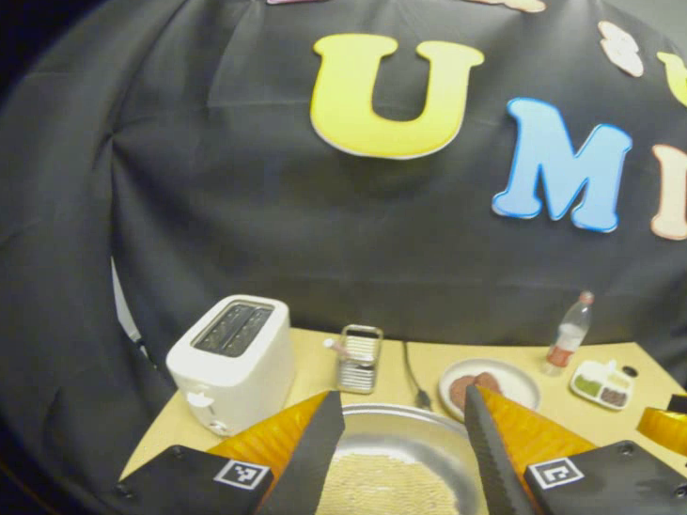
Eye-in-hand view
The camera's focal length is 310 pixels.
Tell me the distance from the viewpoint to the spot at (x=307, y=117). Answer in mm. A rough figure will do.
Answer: roughly 529 mm
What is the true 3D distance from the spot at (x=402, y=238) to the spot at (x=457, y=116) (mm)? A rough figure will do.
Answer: roughly 305 mm
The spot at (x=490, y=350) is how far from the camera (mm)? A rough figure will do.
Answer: roughly 631 mm
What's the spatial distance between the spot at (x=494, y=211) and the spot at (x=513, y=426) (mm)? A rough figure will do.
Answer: roughly 561 mm
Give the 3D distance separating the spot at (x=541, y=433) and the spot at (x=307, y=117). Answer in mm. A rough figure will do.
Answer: roughly 613 mm
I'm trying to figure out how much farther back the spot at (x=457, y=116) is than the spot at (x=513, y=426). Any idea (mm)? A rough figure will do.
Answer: roughly 407 mm
